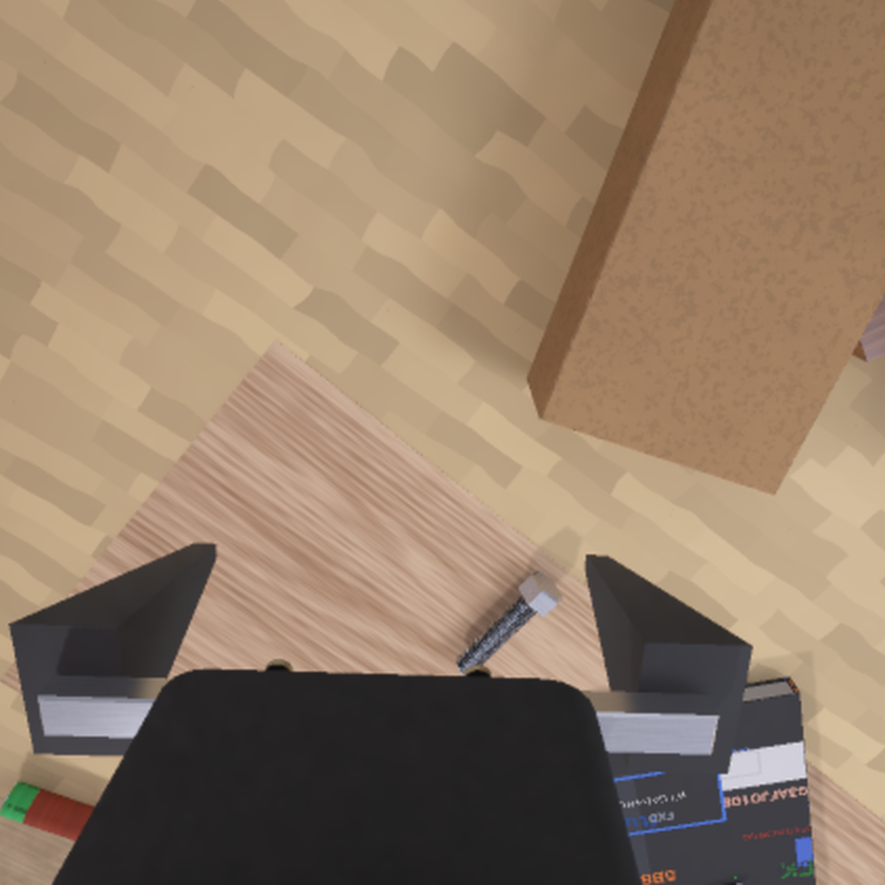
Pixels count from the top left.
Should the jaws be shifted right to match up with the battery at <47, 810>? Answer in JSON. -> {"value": false}
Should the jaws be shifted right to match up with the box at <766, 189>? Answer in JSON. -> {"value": true}
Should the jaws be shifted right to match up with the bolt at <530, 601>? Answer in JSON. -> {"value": true}
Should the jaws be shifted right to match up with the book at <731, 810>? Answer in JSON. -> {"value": true}
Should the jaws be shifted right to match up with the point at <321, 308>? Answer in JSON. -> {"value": false}
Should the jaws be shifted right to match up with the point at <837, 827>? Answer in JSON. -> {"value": true}
